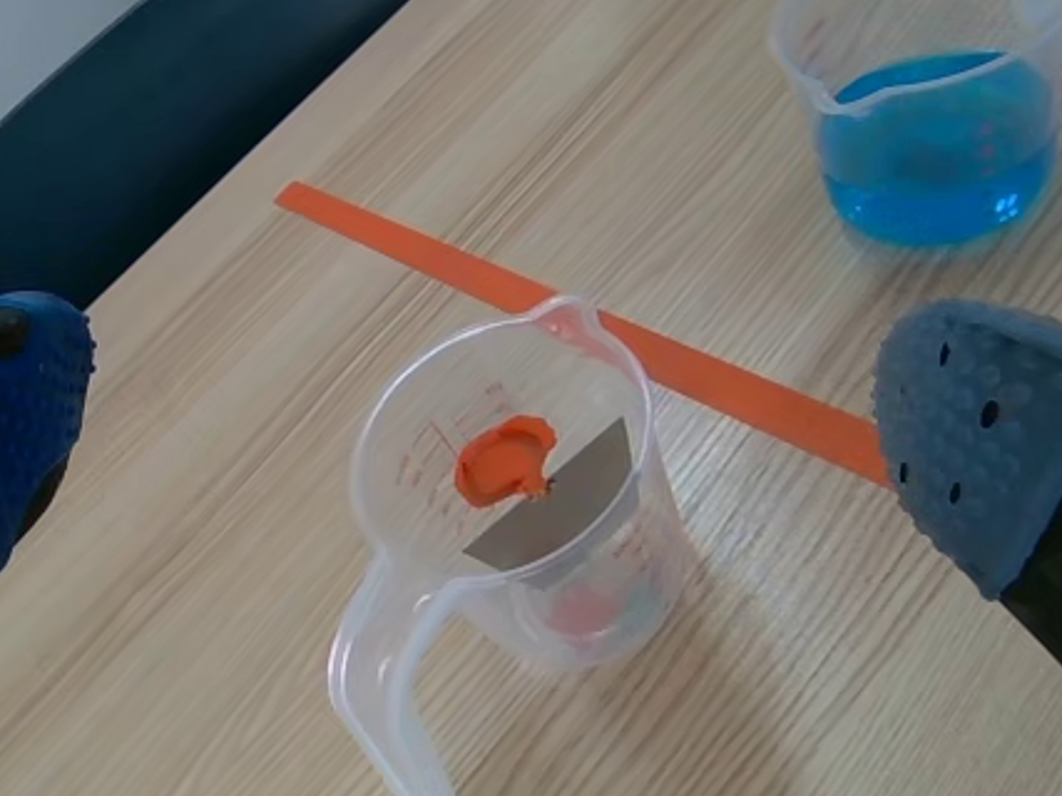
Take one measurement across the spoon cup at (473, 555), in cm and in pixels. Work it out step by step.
Physical size: about 12.3 cm
Endpoints: (331, 698), (648, 381)
Size in the image = sqrt((648 - 331)^2 + (698 - 381)^2) = 448 px
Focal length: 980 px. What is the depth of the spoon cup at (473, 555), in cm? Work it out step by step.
Depth = focal length * physical size / size in the image = 980 * 12.3 / 448 = 26.9 cm
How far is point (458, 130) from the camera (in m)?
0.543
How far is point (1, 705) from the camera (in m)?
0.420
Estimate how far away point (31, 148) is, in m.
0.651
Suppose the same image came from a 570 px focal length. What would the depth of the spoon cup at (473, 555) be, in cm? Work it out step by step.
Depth = focal length * physical size / size in the image = 570 * 12.3 / 448 = 15.6 cm
